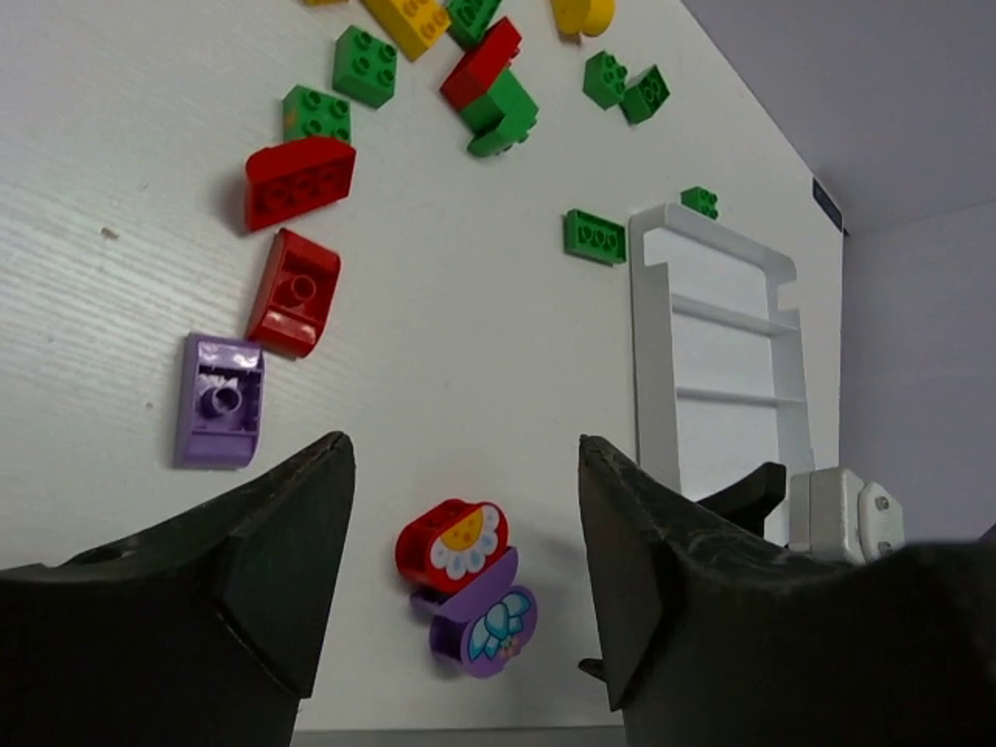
If image x increased to the left instead, would the x of the yellow brick at pixel (416, 24) minus the x of the purple lego at pixel (223, 369) be positive or negative?
A: positive
B: negative
-> B
Counting the purple lego at pixel (223, 369) and the yellow brick at pixel (416, 24), how many lie further right in the image than the yellow brick at pixel (416, 24): none or one?
A: one
B: none
-> B
Suppose the image is a map with north at the bottom. Is the purple lego at pixel (223, 369) north of the yellow brick at pixel (416, 24)?
A: yes
B: no
-> A
